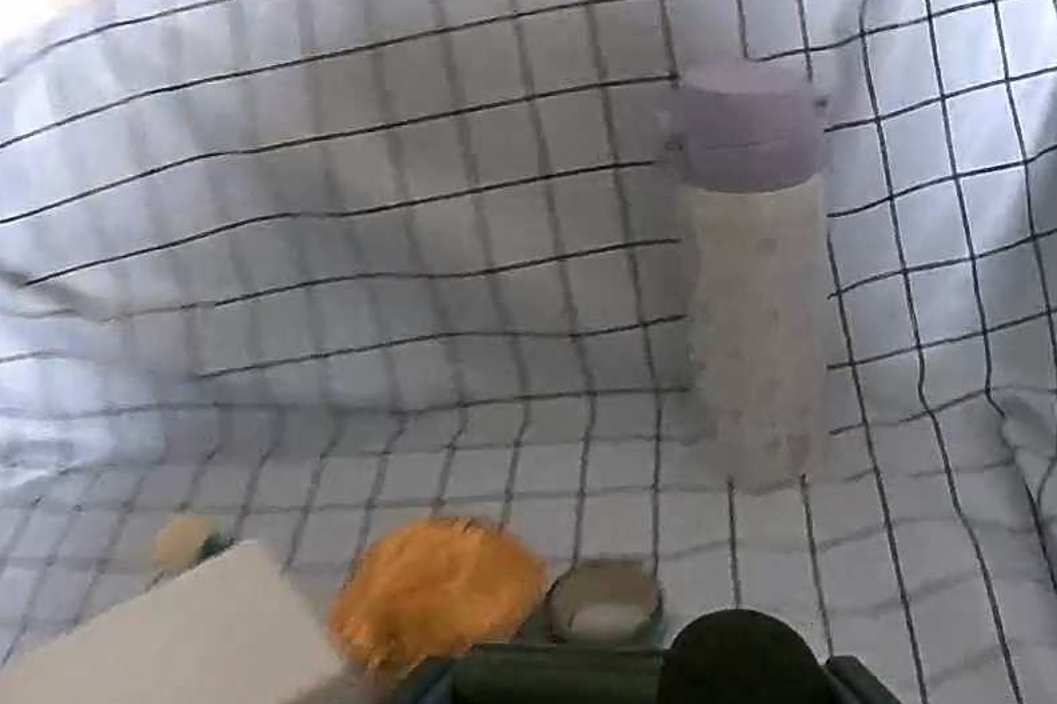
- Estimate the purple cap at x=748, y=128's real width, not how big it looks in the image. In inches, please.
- Roughly 2.2 in
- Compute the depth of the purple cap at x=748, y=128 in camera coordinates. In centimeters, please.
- Roughly 35.5 cm
